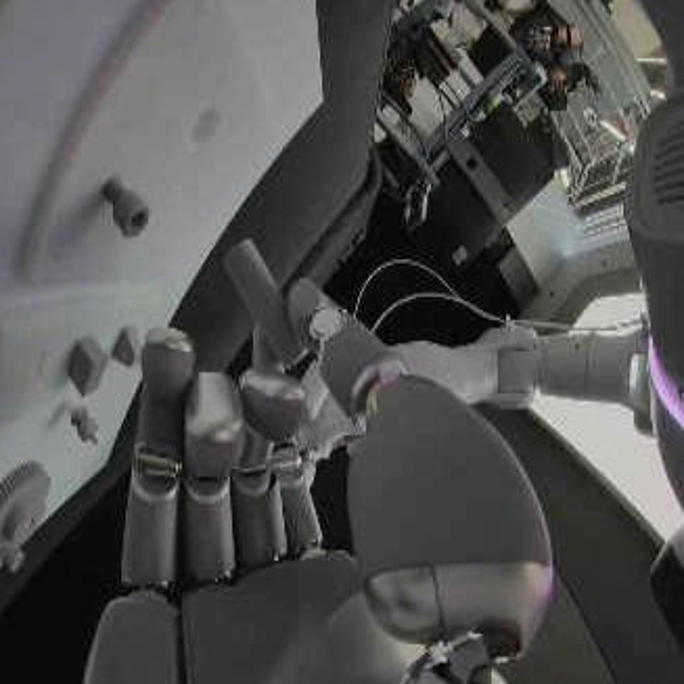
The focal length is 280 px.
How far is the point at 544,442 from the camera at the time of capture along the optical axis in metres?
1.769

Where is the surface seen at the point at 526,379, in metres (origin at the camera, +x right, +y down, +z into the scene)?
(0.304, 0.041, 0.408)

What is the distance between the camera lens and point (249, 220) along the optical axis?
0.258 metres

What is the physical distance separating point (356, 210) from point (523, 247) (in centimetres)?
237.6

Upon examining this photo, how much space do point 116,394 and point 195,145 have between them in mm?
184

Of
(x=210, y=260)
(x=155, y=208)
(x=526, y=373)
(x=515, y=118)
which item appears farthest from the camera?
(x=515, y=118)

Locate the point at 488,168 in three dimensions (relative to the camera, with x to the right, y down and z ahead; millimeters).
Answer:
(549, -538, 929)

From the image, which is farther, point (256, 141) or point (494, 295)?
point (494, 295)

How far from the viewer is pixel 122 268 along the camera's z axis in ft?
0.400

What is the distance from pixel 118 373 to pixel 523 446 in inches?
96.06

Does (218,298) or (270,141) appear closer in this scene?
(270,141)

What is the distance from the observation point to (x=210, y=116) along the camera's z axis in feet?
0.374

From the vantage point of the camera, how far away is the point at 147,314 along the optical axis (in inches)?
7.03

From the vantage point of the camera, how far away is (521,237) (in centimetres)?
242.0

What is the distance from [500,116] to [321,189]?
0.953 m

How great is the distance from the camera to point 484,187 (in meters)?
0.943

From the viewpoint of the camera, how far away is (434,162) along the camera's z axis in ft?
3.476
